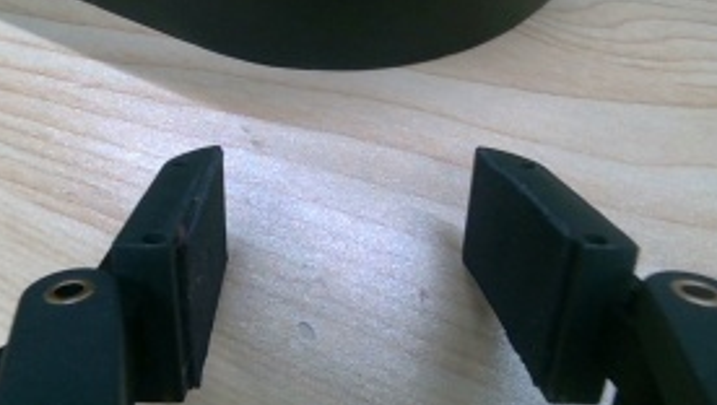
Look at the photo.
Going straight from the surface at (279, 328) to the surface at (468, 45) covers 8 cm.
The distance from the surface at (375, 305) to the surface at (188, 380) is 4 cm.
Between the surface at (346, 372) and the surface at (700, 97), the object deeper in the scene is the surface at (700, 97).
